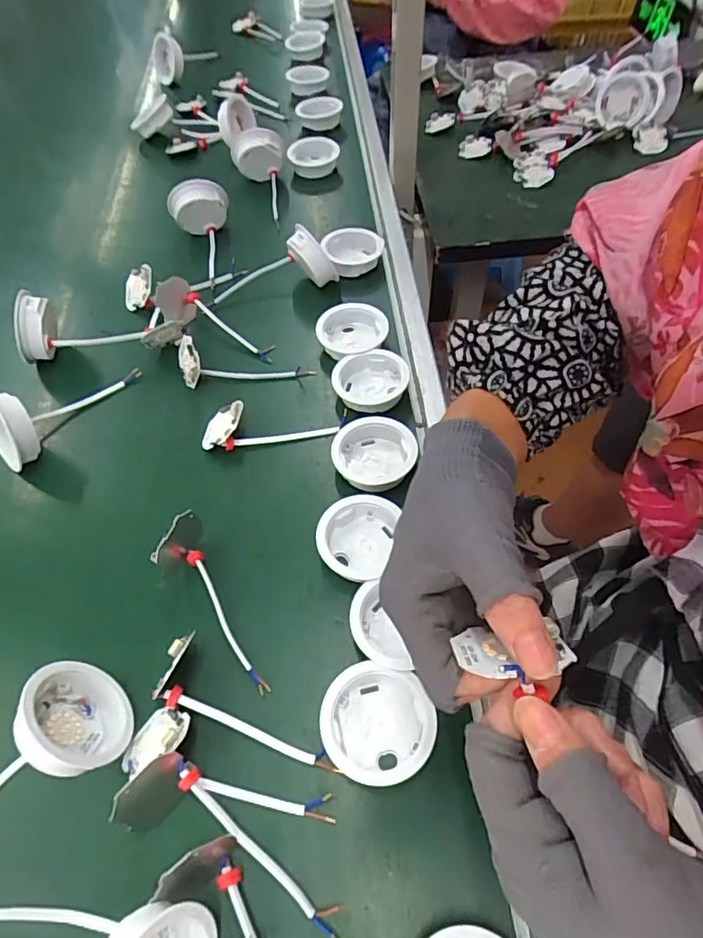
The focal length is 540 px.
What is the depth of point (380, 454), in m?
0.46
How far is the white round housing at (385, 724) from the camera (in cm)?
35.2
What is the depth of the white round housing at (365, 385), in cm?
51.7
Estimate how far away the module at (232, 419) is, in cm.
49.7
